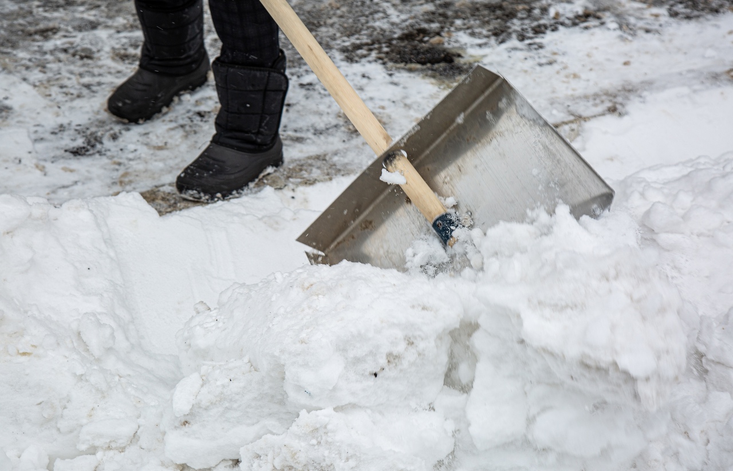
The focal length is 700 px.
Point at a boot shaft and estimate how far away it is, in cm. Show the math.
Location: (249, 104)
Endpoints: (240, 149), (256, 67)
Apparent span = √((256 - 240)² + (149 - 67)²) = 84 px
Actual span ≈ 17.0 cm
Depth = focal length · actual span / apparent span = 700 · 17.0 / 84 = 141.7 cm
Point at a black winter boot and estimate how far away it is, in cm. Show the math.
Location: (239, 133)
Endpoints: (208, 201), (282, 54)
Apparent span = √((282 - 208)² + (201 - 54)²) = 165 px
Actual span ≈ 33.9 cm
Depth = focal length · actual span / apparent span = 700 · 33.9 / 165 = 143.8 cm
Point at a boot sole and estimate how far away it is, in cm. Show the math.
Location: (233, 193)
Endpoints: (186, 200), (282, 165)
Apparent span = √((282 - 186)² + (200 - 165)²) = 102 px
Actual span ≈ 20.9 cm
Depth = focal length · actual span / apparent span = 700 · 20.9 / 102 = 143.4 cm
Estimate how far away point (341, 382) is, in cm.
90.3
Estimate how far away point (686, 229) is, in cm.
109.1
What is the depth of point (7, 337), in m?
0.989
